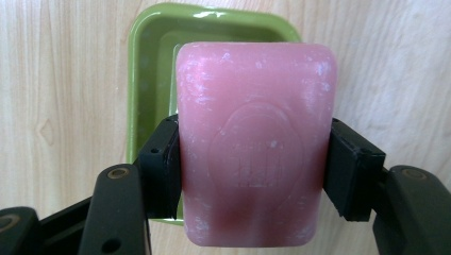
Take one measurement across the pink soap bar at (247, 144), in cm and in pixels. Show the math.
Actual size ~ 4.8 cm
Endpoints: (180, 144), (327, 144)
Size in the image = 327 - 180 = 147 px
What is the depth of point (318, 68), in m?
0.067
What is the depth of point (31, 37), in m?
0.162
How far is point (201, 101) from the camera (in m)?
0.070
